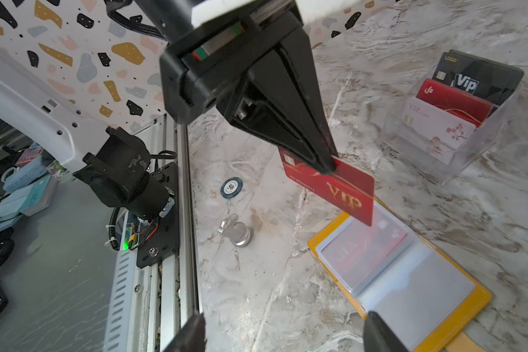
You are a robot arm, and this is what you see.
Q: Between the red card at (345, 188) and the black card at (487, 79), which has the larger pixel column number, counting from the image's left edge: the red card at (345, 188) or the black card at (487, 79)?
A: the black card
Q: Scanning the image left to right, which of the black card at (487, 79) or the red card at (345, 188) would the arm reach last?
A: the black card
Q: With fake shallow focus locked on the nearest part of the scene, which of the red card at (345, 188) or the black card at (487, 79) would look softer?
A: the black card
